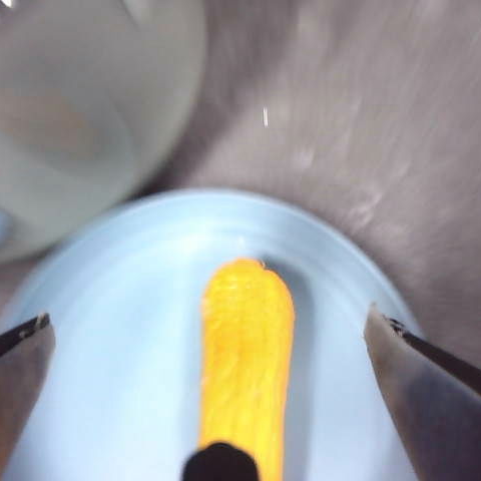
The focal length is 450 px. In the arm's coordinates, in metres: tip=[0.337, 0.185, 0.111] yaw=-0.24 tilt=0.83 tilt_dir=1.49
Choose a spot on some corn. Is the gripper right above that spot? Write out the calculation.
Corn: at (246, 350)
Going straight down, the gripper lands at: (235, 362)
Offset right in the image ≈ 0.004 m
Offset up in the image ≈ 0.004 m
Image right, in the arm's axes = (cos(yaw), sin(yaw)) = (cos(-0.24), sin(-0.24)) = (0.971, -0.238)
Image up, in the arm's axes = (-sin(yaw), cos(yaw)) = (0.238, 0.971)
Move = offset right × image right + offset up × image up = 0.004 × (0.971, -0.238) + 0.004 × (0.238, 0.971) = (0.005, 0.003) m
Target = tip + move = (0.337, 0.185) + (0.005, 0.003) = (0.342, 0.188) m
Length of the move = √(0.005² + 0.003²) = 0.006 m
Lined up (within 0.02 m)? 0.006 < 0.02, so yes
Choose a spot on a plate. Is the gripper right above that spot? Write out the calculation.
Plate: at (115, 332)
Going straight down, the gripper lands at: (235, 362)
Offset right in the image ≈ -0.066 m
Offset up in the image ≈ 0.023 m
Image right, in the arm's axes = (cos(yaw), sin(yaw)) = (cos(-0.24), sin(-0.24)) = (0.971, -0.238)
Image up, in the arm's axes = (-sin(yaw), cos(yaw)) = (0.238, 0.971)
Move = offset right × image right + offset up × image up = -0.066 × (0.971, -0.238) + 0.023 × (0.238, 0.971) = (-0.059, 0.038) m
Target = tip + move = (0.337, 0.185) + (-0.059, 0.038) = (0.278, 0.223) m
Length of the move = √((-0.059)² + 0.038²) = 0.070 m
Lined up (within 0.02 m)? 0.070 ≥ 0.02, so no
